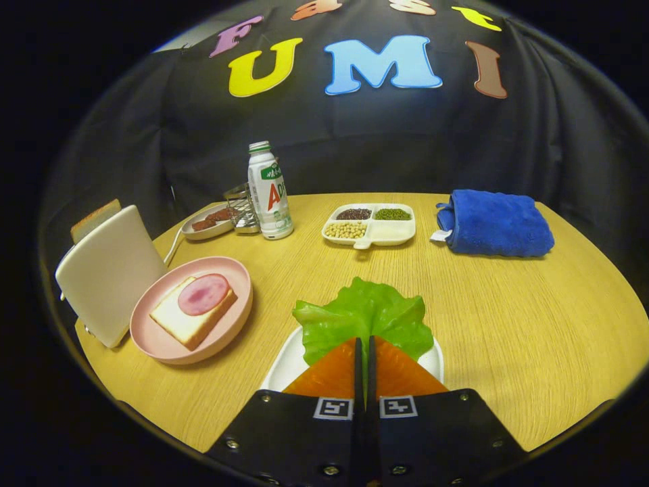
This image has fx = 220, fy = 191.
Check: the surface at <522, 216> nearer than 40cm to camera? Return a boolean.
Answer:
True
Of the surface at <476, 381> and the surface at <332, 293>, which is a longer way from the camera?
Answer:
surface at <332, 293>
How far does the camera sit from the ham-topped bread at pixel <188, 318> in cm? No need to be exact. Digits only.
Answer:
21
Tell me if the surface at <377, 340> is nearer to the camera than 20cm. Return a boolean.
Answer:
True
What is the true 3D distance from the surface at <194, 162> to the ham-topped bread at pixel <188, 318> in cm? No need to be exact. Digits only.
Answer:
87
